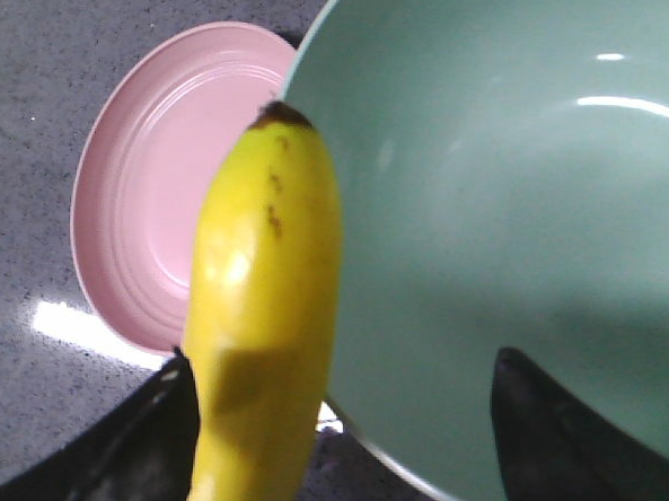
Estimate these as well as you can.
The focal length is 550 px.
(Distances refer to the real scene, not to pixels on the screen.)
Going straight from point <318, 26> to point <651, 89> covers 13cm.
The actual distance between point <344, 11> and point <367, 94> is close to 4cm.
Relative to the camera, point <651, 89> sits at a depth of 21cm.
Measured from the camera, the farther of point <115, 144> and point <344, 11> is point <115, 144>.
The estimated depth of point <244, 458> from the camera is 13cm.
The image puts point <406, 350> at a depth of 22cm.
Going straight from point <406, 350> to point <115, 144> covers 27cm.
